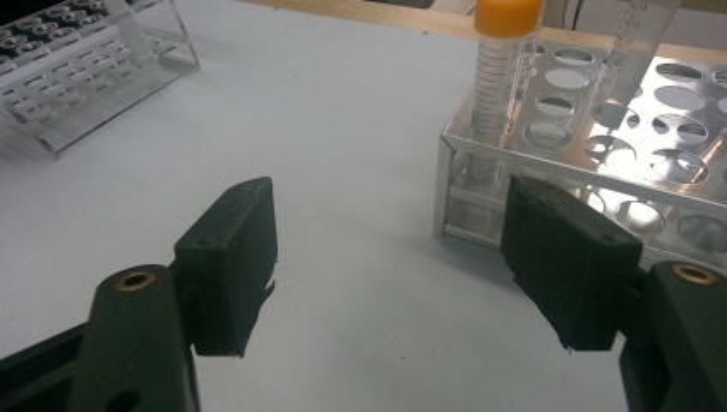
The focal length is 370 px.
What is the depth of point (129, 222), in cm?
24.1
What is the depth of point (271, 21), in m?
0.433
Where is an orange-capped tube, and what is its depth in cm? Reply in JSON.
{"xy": [506, 18], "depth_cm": 11.9}
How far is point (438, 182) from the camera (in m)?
0.182
